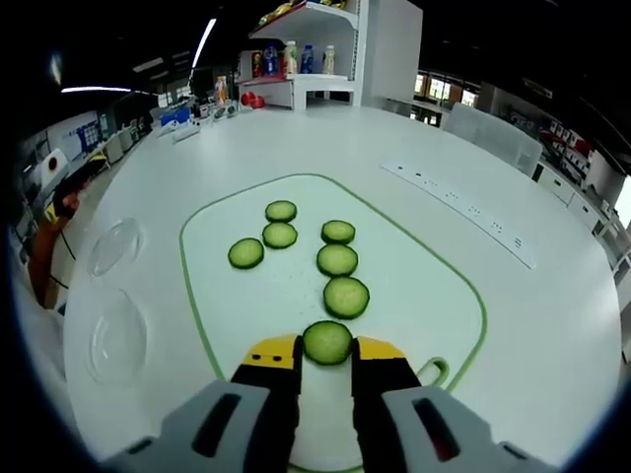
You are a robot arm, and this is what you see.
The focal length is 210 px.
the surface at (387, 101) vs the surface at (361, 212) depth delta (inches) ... 78.5
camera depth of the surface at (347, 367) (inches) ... 4.1
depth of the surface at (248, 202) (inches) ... 9.0
